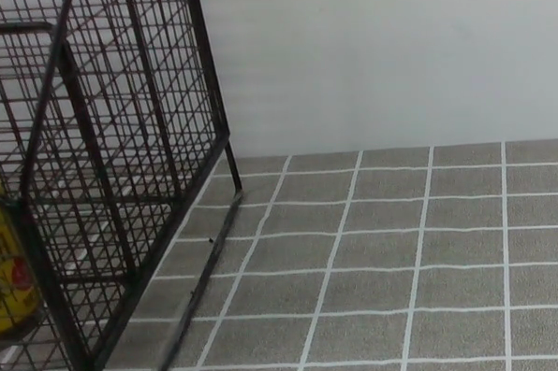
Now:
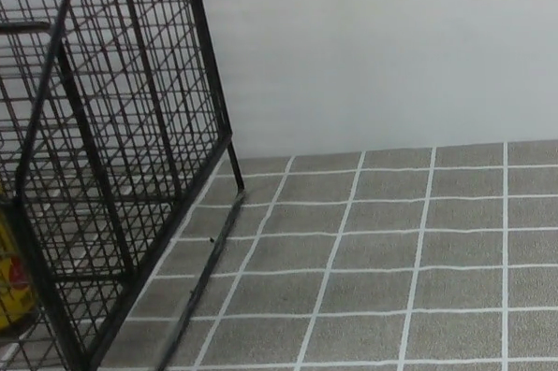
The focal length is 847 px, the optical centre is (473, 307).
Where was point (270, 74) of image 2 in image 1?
[267, 74]
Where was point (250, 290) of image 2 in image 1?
[251, 290]
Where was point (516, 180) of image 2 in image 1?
[514, 179]
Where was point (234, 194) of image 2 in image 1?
[232, 194]
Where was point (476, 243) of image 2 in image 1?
[476, 242]
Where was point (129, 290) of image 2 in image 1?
[132, 291]
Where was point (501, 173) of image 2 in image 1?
[499, 171]
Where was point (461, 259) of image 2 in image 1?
[461, 258]
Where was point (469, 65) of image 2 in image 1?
[467, 64]
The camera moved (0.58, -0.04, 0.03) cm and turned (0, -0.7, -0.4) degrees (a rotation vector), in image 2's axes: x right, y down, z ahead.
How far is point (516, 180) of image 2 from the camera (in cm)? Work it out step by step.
In image 1: (514, 179)
Lens distortion: small
With the camera's turn undone = (514, 179) rotated by (0, 0.7, 0.4) degrees = (525, 179)
Disparity in x = 525 - 516 = 9 px, too small to triangulate
Estimated depth ≈ 52.4 cm
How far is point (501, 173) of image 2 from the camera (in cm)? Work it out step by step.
In image 1: (499, 171)
Lens distortion: small
With the camera's turn undone = (499, 171) rotated by (0, 0.7, 0.4) degrees = (510, 171)
Disparity in x = 510 - 501 = 9 px, too small to triangulate
Estimated depth ≈ 53.3 cm
